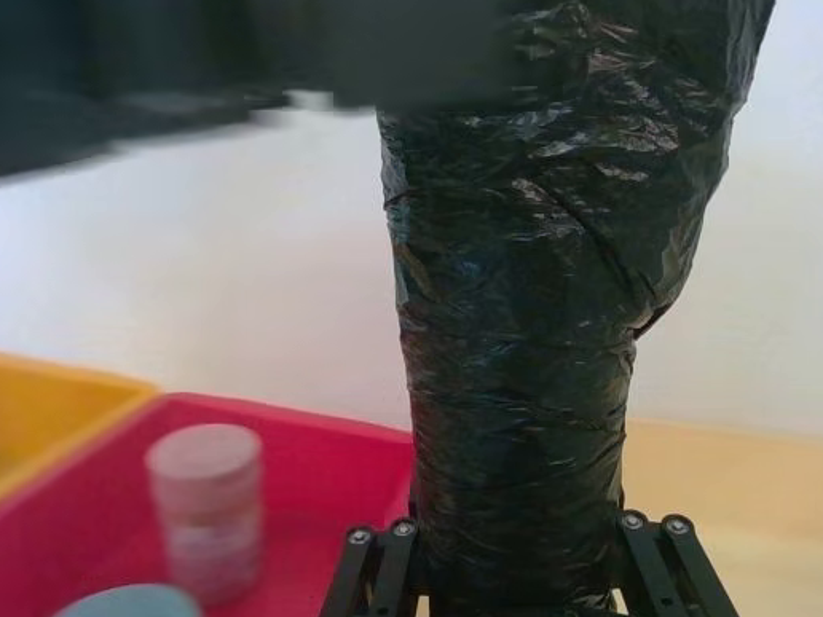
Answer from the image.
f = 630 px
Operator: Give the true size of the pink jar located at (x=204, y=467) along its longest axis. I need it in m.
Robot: 0.090
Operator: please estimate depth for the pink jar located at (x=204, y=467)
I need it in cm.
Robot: 29.5
